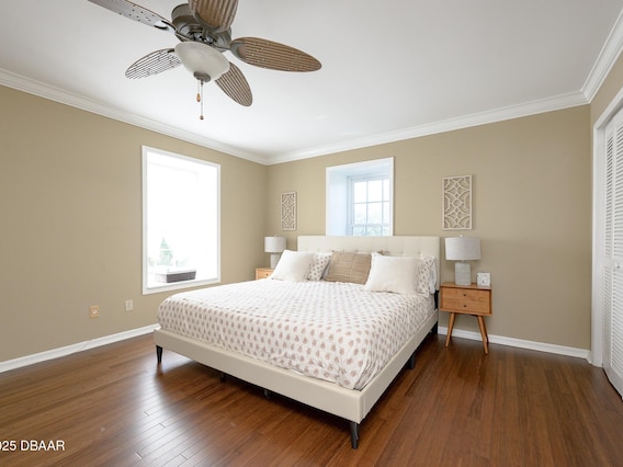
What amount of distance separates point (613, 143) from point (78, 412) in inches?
176

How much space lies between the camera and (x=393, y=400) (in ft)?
6.79

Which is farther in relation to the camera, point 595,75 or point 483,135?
point 483,135

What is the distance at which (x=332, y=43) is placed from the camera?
2097mm

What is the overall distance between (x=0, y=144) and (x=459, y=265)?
458 cm

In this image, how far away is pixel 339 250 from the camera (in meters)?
4.12

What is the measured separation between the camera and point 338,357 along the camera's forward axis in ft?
5.47

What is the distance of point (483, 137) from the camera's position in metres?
3.21

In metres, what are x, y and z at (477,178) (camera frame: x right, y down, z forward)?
(1.96, -0.65, 3.23)

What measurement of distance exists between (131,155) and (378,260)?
10.5 ft

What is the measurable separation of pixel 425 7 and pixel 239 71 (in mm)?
1240

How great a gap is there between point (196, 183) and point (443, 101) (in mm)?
3646

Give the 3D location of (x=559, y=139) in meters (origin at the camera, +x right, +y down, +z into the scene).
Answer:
(2.56, -0.97, 2.79)

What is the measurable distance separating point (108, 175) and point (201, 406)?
2731 millimetres

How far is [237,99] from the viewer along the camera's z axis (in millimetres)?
2284

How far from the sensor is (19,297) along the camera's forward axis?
277 centimetres

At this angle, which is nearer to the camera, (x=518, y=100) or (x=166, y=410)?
(x=166, y=410)

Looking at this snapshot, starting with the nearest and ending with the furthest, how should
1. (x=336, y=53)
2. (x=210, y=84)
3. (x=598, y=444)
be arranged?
(x=598, y=444) → (x=336, y=53) → (x=210, y=84)

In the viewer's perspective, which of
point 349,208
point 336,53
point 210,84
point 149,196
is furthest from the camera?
point 349,208

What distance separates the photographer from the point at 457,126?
11.0 feet

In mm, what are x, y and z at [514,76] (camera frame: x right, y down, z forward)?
(1817, -1402, 2432)

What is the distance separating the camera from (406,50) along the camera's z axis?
214 centimetres
